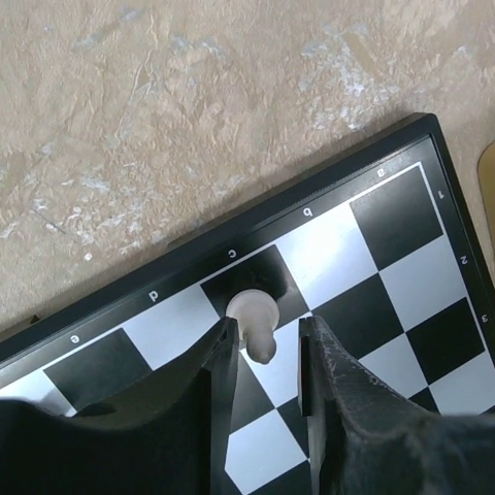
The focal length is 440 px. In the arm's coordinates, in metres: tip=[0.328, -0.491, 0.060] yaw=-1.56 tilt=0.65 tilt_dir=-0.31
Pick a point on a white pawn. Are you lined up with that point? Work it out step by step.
White pawn: at (254, 315)
Spot straight below the gripper: (274, 326)
Error right in the picture ≈ -0.006 m
Error up in the picture ≈ 0.002 m
Picture right, in the arm's axes = (cos(yaw), sin(yaw)) = (cos(-1.56), sin(-1.56)) = (0.011, -1.000)
Picture up, in the arm's axes = (-sin(yaw), cos(yaw)) = (1.000, 0.011)
Move = error right × picture right + error up × picture up = -0.006 × (0.011, -1.000) + 0.002 × (1.000, 0.011) = (0.002, 0.006) m
New position = tip + move = (0.328, -0.491) + (0.002, 0.006) = (0.330, -0.485) m
Distance to move = √(0.002² + 0.006²) = 0.006 m
Lined up (within 0.02 m)? 0.006 < 0.02, so yes
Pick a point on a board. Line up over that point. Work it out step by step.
Board: at (390, 211)
Spot straight below the gripper: (274, 326)
Error right in the picture ≈ 0.050 m
Error up in the picture ≈ 0.034 m
Picture right, in the arm's axes = (cos(yaw), sin(yaw)) = (cos(-1.56), sin(-1.56)) = (0.011, -1.000)
Picture up, in the arm's axes = (-sin(yaw), cos(yaw)) = (1.000, 0.011)
Move = error right × picture right + error up × picture up = 0.050 × (0.011, -1.000) + 0.034 × (1.000, 0.011) = (0.035, -0.050) m
New position = tip + move = (0.328, -0.491) + (0.035, -0.050) = (0.363, -0.541) m
Distance to move = √(0.035² + (-0.050)²) = 0.061 m
Already lined up (within 0.02 m)? 0.061 ≥ 0.02, so no
